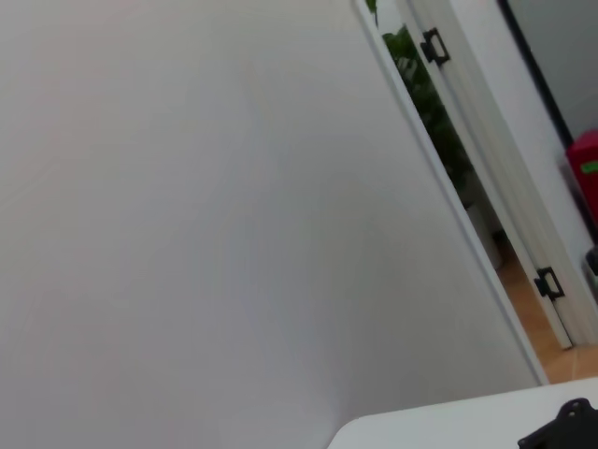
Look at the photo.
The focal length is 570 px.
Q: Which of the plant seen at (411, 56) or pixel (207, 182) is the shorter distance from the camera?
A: Pixel (207, 182).
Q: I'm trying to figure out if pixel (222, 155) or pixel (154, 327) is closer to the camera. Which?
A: Pixel (154, 327).
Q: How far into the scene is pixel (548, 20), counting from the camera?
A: 269.1 cm.
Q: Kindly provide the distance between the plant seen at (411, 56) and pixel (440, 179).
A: 110.6 cm.
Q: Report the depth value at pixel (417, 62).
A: 227.2 cm.
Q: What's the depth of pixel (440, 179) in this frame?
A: 132.3 cm.
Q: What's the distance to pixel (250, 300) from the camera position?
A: 67.1 cm.
